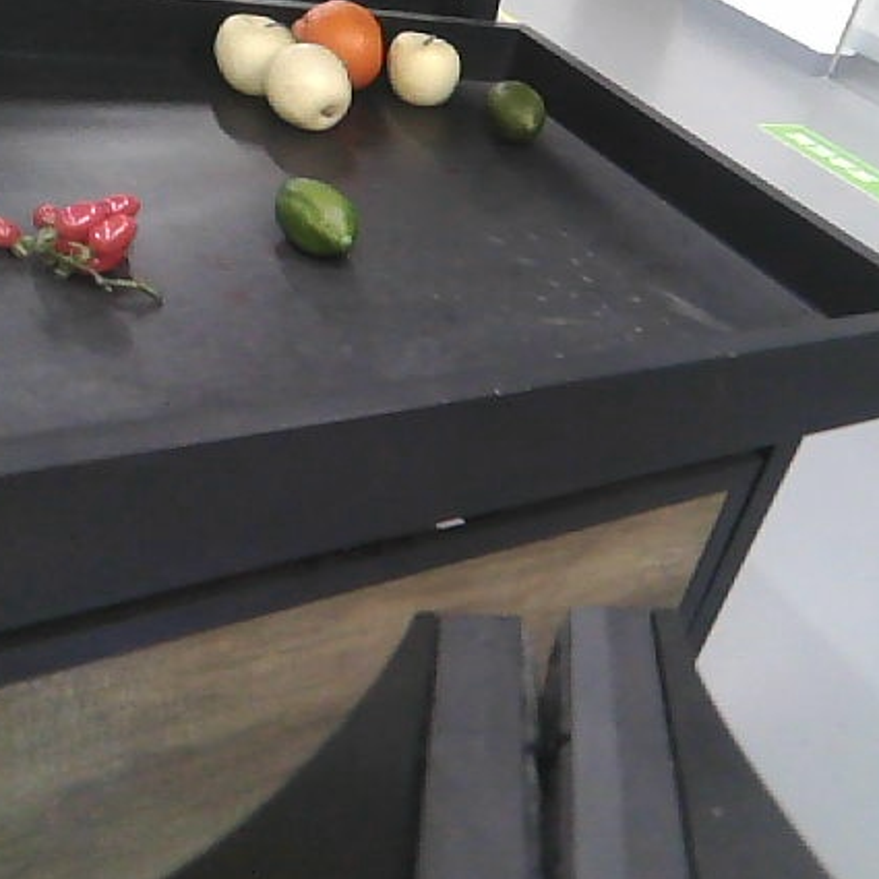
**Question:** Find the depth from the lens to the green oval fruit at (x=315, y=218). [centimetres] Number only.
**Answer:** 79.1

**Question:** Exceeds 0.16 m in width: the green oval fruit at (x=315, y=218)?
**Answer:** no

